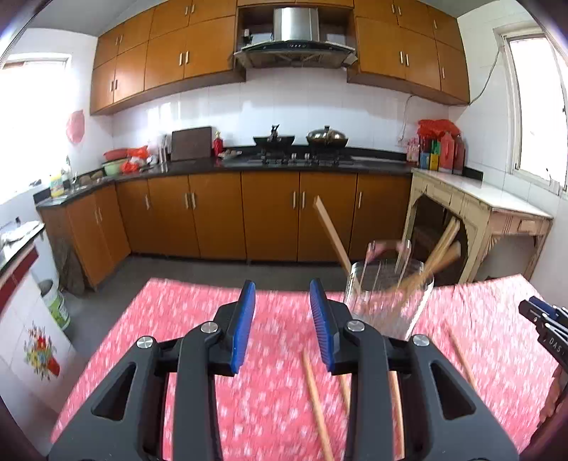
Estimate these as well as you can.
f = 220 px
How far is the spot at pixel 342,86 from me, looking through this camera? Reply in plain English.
Measured from the camera, the spot at pixel 342,86 is 150.5 centimetres away.
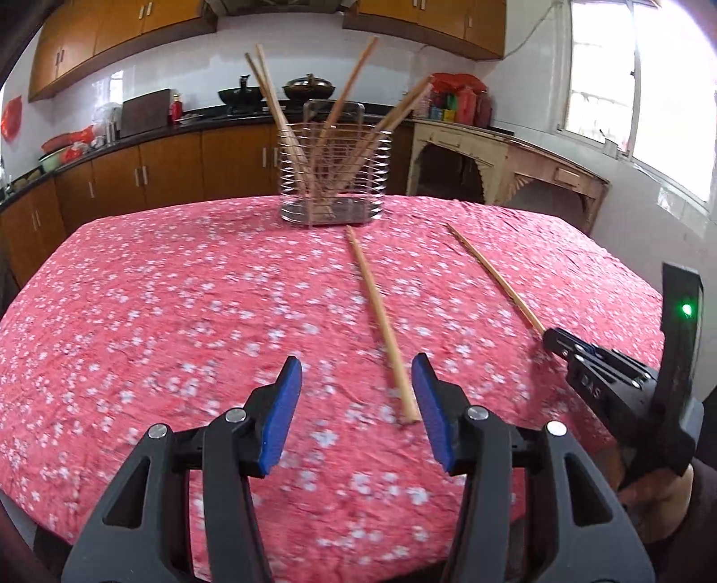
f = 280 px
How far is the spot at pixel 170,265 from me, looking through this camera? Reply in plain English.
Measured from the camera, the spot at pixel 170,265 is 24.7 centimetres away.
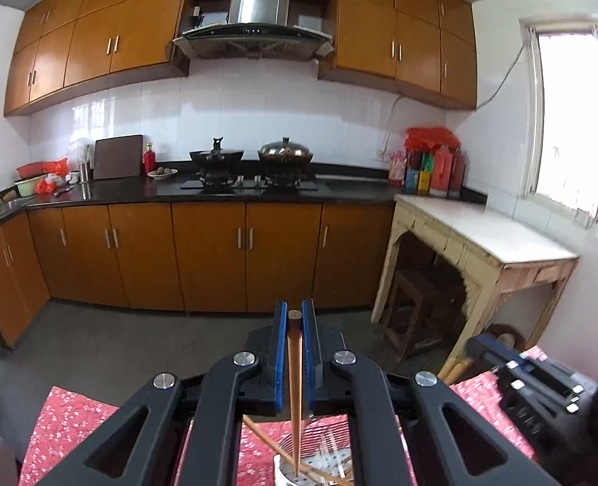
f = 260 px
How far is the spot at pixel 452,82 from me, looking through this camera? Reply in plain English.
Measured from the camera, the spot at pixel 452,82 is 125.4 centimetres away.
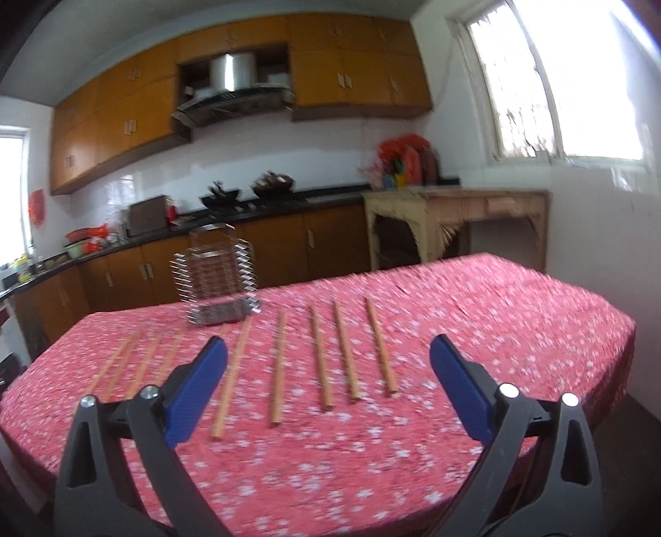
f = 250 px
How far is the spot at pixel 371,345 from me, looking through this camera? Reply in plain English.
Measured from the camera, the spot at pixel 371,345 is 31.8 centimetres away.
